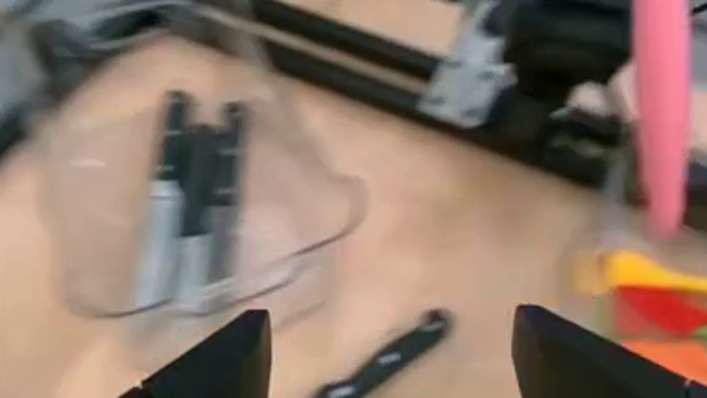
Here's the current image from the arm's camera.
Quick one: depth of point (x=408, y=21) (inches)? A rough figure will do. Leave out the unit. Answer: 24
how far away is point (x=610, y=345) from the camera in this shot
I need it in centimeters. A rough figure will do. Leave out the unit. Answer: 9
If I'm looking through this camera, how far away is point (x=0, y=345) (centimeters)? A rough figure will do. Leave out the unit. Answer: 38
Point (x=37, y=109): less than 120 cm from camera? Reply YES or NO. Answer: YES.
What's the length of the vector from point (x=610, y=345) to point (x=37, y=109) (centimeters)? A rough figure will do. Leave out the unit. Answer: 52
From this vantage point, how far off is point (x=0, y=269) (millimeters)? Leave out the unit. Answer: 411
